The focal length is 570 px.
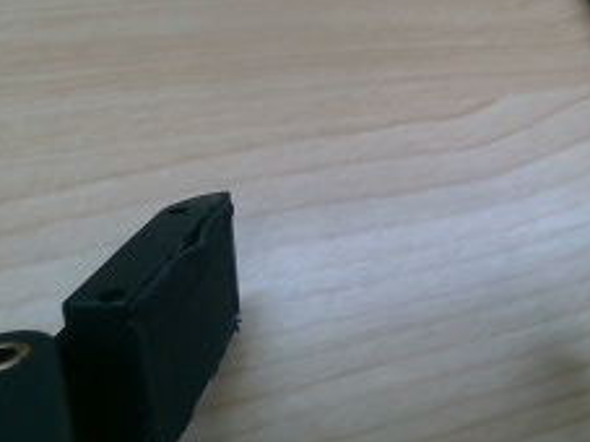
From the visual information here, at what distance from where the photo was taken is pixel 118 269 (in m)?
0.08

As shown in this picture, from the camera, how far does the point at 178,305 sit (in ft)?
0.25

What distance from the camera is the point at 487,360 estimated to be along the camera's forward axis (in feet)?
0.35

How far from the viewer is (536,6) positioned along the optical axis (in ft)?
0.51

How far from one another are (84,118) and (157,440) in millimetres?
89

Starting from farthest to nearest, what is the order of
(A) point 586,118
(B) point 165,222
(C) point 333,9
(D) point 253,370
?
(C) point 333,9
(A) point 586,118
(D) point 253,370
(B) point 165,222

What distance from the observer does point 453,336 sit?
109 millimetres

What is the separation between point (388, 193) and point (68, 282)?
0.07 metres

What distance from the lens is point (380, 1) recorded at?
15.6 centimetres

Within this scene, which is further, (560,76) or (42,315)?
(560,76)

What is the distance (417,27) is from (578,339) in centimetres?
9.2

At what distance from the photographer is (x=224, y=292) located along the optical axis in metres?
0.09

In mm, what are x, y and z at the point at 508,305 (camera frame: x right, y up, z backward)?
(44, -17, -112)

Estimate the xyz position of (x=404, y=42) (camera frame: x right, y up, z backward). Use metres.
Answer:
(0.030, 0.048, -0.148)

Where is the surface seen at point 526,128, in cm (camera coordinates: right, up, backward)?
(5.8, 2.3, -13.3)

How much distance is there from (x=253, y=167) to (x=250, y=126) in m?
0.01

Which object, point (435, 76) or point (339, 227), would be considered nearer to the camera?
point (339, 227)

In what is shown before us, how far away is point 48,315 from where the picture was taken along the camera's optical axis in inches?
4.56

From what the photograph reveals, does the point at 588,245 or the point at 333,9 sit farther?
the point at 333,9

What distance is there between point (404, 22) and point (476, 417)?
4.12 inches

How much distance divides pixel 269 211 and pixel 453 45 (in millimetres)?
70

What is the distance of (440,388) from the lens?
105mm

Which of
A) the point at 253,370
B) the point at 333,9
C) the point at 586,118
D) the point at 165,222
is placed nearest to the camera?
the point at 165,222
